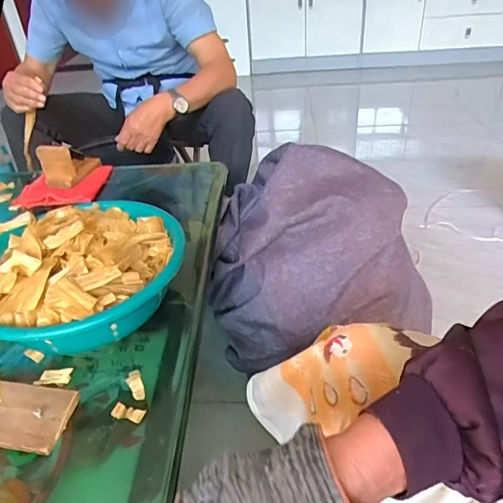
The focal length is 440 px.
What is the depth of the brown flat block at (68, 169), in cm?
89.6
